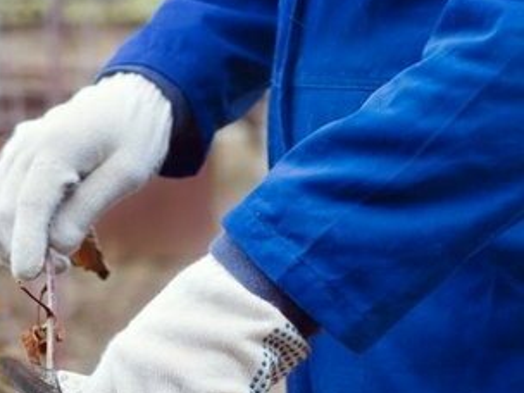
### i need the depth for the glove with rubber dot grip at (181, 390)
1.53 meters.

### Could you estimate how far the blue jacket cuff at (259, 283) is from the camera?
1.54 meters.

